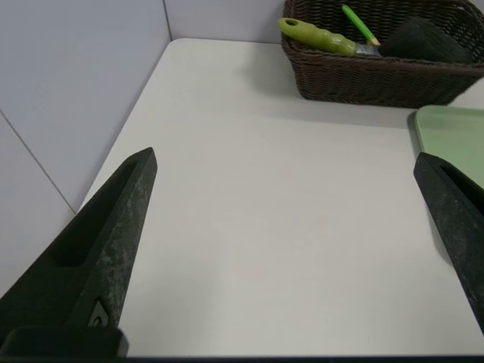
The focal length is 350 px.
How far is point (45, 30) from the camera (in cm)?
34.1
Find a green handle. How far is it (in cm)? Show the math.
Position in the image: (327, 41)
Opposite edges: (278, 23), (355, 51)
Apparent size = sqrt((355 - 278)**2 + (51 - 23)**2) = 82 px
Physical size ~ 11.4 cm
Depth = focal length * physical size / apparent size = 350 * 11.4 / 82 = 48.7 cm
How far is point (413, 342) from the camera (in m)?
0.319
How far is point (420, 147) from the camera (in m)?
0.475
